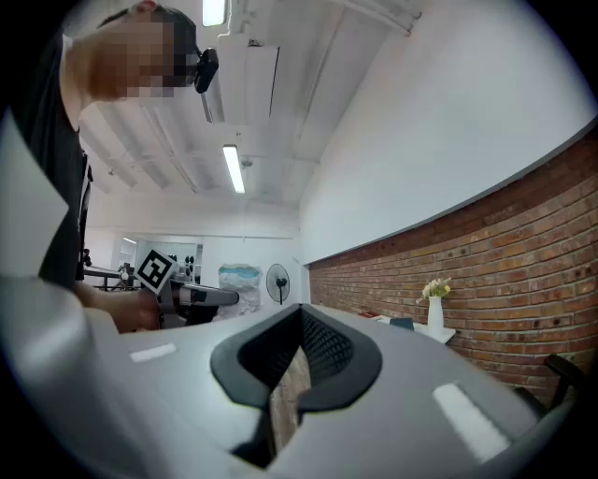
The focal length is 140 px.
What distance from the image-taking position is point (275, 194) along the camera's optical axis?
3400 mm

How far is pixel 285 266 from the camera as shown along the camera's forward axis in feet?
11.052

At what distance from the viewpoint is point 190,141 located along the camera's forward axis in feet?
6.197

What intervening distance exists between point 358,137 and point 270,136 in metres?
1.423

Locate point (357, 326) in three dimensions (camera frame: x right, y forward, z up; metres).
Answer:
(0.033, 0.073, -0.054)

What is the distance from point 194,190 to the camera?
3213 millimetres

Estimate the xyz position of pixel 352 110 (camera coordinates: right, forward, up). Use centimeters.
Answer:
(60.1, 127.4, 146.7)

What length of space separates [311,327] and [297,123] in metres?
2.414

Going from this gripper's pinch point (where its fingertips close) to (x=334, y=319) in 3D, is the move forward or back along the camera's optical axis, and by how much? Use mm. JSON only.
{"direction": "back", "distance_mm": 24}

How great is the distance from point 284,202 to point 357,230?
2.763m

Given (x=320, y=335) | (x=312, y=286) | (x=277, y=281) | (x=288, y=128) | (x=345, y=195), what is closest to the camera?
(x=320, y=335)

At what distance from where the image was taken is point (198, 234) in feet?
10.266

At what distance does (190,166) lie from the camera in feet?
8.168

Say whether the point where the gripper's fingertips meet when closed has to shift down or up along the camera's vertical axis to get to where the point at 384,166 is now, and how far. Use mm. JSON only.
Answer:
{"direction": "up", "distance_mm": 599}

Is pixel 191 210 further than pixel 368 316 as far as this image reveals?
Yes

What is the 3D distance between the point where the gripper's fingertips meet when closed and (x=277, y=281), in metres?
2.893

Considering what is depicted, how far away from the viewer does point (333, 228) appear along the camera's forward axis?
1.868 meters

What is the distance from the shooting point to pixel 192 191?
10.541 feet

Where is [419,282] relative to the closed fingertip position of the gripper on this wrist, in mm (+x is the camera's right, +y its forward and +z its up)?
(832, 688, -268)

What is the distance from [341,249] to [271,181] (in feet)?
7.126

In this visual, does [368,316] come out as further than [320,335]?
Yes

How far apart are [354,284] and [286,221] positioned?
8.308 ft

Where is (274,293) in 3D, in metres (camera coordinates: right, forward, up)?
(-0.573, 2.835, -1.207)

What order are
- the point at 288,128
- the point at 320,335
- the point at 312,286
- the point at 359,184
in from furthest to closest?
the point at 312,286 > the point at 288,128 > the point at 359,184 > the point at 320,335

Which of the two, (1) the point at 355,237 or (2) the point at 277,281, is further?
(2) the point at 277,281

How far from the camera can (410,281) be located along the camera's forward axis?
86.3 centimetres

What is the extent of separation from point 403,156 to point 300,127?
5.286 ft
